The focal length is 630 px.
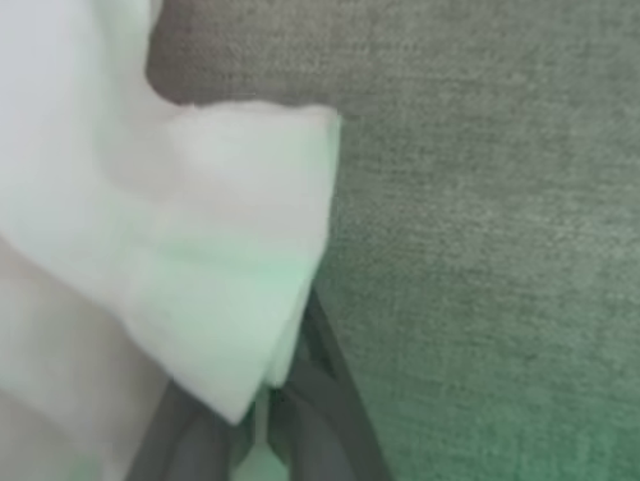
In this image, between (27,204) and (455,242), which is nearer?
(27,204)

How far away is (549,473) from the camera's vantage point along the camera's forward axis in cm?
8.9

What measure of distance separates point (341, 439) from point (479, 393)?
2.9cm

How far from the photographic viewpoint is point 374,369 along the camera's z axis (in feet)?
0.304

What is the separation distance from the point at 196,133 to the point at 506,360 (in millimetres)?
50

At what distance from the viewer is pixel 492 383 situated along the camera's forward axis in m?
0.090

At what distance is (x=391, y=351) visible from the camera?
3.63 inches

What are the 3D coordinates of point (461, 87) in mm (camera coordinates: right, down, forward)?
(20, -21, 90)

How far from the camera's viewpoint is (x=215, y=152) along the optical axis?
78 millimetres

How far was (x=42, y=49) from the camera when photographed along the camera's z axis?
7.0cm

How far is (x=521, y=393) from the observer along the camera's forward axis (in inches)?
3.50

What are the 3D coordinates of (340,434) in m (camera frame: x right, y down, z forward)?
(0.002, 0.020, 0.069)

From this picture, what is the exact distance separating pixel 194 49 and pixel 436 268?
0.164 feet

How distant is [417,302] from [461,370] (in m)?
0.010

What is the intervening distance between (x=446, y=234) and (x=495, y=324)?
13 millimetres

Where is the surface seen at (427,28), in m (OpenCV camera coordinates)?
(0.016, -0.030, 0.091)

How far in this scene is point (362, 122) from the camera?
9.3 cm

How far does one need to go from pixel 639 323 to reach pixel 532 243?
1.6 cm

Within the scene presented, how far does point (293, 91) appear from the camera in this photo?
9.5 centimetres
